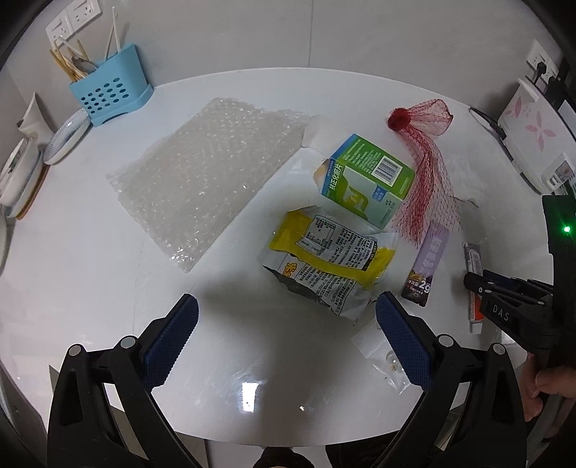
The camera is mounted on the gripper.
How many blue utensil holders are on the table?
There is one blue utensil holder.
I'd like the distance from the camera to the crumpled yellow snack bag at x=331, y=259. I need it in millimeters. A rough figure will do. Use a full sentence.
The crumpled yellow snack bag at x=331, y=259 appears at a camera distance of 182 millimeters.
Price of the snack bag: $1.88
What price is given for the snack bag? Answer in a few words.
$1.88
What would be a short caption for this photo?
Assorted packaging on a white table
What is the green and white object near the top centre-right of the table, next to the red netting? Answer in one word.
Carton
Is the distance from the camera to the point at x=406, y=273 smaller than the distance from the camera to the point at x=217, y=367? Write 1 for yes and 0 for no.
0
